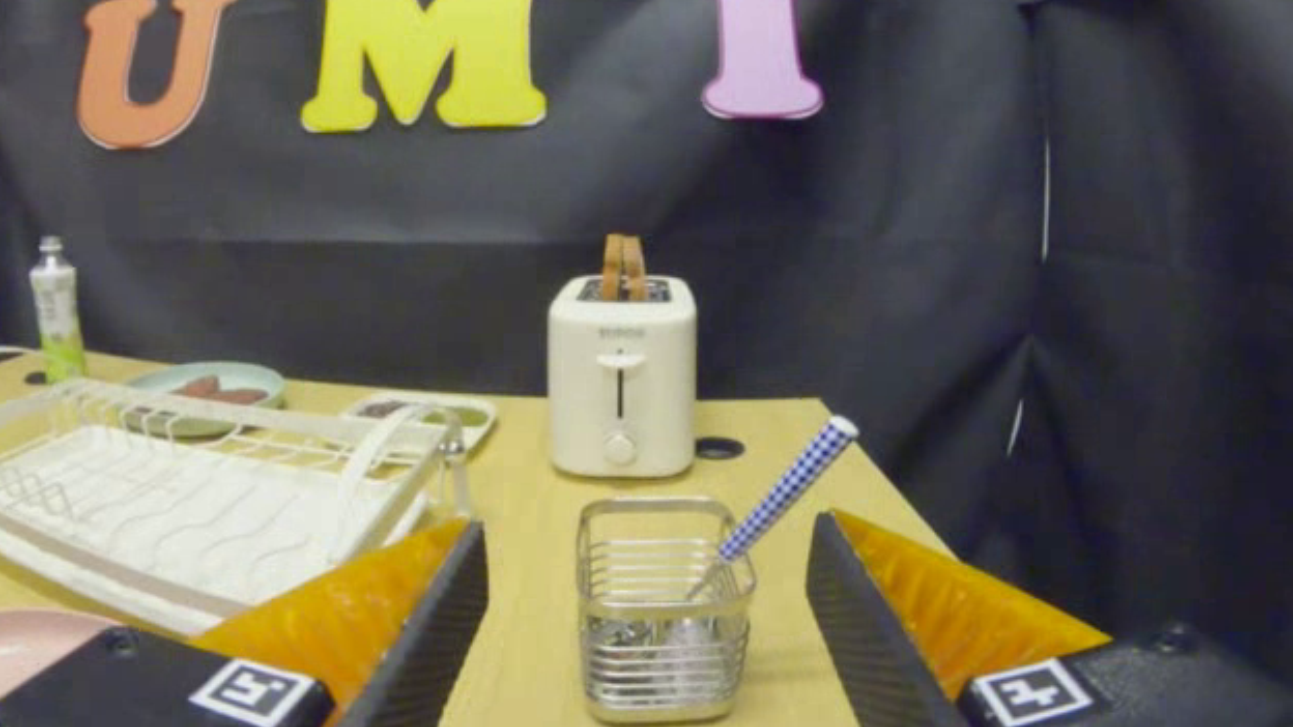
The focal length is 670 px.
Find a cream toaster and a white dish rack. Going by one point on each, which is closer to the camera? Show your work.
Cream toaster: at (622, 346), depth ≈ 53.4 cm
White dish rack: at (181, 527), depth ≈ 34.6 cm
Compare the depths: 34.6 < 53.4
Closer: white dish rack
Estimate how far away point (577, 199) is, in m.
0.880
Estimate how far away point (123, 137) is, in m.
0.792
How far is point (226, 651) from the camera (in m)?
0.070
